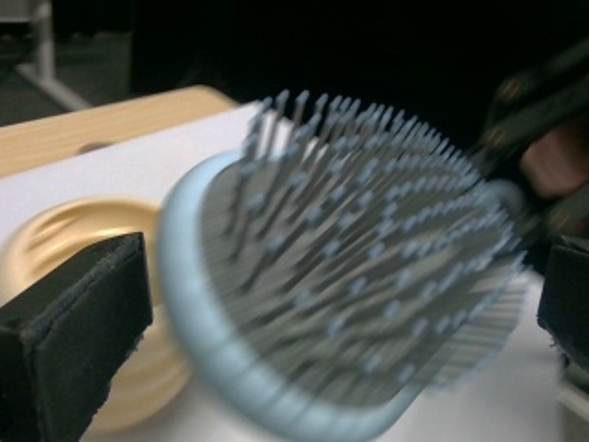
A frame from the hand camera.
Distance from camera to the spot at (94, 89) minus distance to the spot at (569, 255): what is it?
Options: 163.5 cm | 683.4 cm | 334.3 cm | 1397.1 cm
163.5 cm
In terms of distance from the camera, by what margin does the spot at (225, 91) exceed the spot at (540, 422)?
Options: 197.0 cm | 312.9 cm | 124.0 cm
124.0 cm
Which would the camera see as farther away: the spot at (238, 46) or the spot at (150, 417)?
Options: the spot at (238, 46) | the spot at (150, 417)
the spot at (238, 46)
